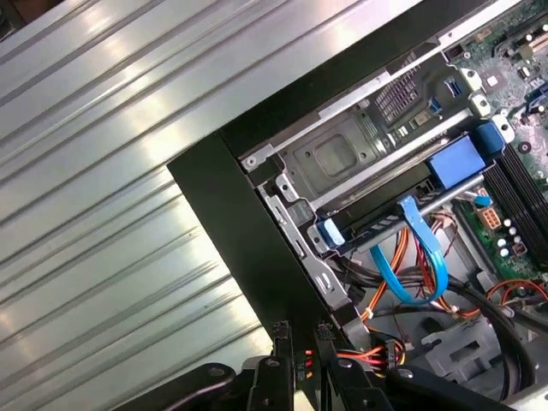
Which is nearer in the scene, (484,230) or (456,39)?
(456,39)

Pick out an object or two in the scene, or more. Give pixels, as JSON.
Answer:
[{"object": "connector", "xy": [303, 360]}, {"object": "looped blue data cable", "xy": [440, 271]}]

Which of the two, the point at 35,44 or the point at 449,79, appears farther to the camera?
the point at 35,44

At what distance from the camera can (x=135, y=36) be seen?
14.53 inches

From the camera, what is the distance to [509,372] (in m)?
0.233

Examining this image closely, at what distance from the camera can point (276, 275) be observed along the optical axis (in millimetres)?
188

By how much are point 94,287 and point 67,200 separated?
102mm

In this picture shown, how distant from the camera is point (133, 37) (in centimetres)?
36.9

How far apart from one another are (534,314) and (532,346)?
0.172 feet

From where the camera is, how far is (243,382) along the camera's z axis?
106mm

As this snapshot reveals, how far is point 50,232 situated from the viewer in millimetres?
379

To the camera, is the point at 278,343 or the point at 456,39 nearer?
the point at 278,343

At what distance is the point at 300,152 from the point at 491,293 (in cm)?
23.0

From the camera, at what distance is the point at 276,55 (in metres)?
0.362

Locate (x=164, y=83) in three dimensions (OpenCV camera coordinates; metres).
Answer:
(-0.119, -0.138, 0.369)

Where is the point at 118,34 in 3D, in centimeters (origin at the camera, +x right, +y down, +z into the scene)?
(-17.2, -19.3, 37.0)

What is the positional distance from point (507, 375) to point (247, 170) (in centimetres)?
22.8

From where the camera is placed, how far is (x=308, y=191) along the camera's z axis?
0.356 meters
